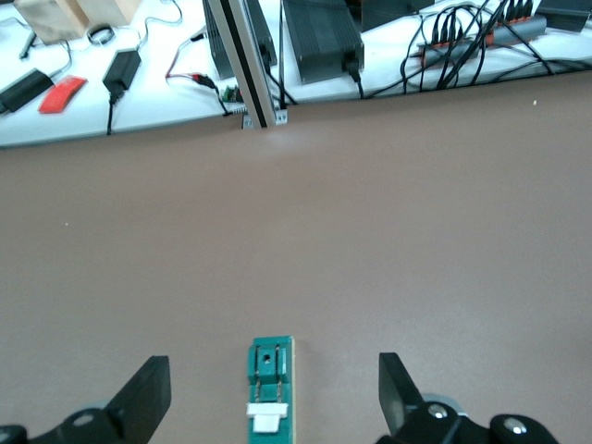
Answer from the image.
Query: At which pixel can you see the load switch, and how far away, in mm? Answer 'unknown' if you can't see it.
Result: x=271, y=391, 362 mm
Query: Is it pixel x=376, y=213 or pixel x=299, y=357 that's closer to the camera?
Result: pixel x=299, y=357
